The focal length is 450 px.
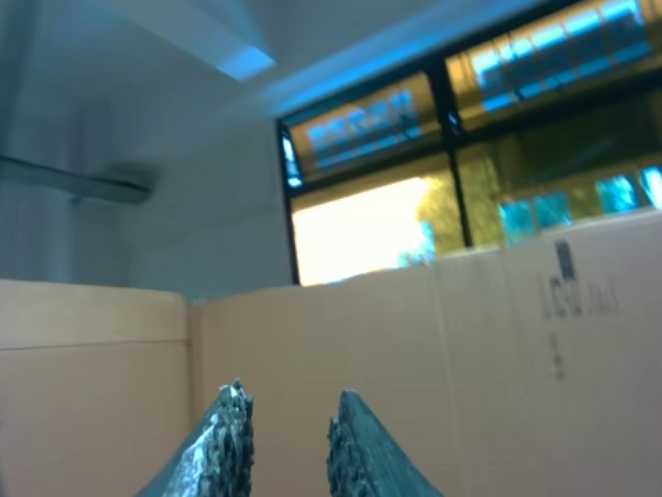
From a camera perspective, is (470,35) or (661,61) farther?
(470,35)

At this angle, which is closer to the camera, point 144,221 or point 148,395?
point 148,395

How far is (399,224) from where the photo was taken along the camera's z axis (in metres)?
3.378

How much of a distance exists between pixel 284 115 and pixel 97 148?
195.9cm

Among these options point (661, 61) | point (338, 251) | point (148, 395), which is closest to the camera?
point (148, 395)

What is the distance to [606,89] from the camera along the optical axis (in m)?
2.750

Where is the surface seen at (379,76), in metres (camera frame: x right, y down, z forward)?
(0.373, -1.327, 3.480)

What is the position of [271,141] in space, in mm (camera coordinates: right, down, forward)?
(-513, -906, 3769)

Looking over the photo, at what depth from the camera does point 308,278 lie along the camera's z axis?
12.248 ft

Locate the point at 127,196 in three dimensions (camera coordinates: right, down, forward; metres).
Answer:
(-2.051, -0.521, 4.365)

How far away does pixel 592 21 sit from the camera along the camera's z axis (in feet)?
9.158

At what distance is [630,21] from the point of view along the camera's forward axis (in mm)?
2701

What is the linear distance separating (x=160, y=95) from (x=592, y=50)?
3270 millimetres

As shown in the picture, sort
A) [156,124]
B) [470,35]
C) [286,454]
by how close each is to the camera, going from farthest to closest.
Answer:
[156,124] → [470,35] → [286,454]

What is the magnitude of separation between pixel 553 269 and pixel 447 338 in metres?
0.227

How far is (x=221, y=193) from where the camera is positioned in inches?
156.51

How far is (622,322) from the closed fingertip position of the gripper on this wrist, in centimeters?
80.7

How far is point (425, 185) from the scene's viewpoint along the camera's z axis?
10.820ft

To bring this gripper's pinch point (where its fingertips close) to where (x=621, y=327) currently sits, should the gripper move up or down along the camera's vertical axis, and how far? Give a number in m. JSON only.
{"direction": "down", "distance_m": 0.092}

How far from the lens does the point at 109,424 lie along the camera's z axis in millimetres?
1029

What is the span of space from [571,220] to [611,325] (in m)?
2.332

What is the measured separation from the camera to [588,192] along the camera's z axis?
2.791m

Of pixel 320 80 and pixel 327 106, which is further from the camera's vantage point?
pixel 327 106

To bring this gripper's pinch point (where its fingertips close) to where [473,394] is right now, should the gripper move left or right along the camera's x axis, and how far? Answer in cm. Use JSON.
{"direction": "right", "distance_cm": 26.9}

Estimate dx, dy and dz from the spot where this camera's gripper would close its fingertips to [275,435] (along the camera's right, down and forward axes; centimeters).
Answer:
(-12.9, 41.6, 97.7)

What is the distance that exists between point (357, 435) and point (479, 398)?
84.6 cm

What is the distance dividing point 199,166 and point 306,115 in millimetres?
1150
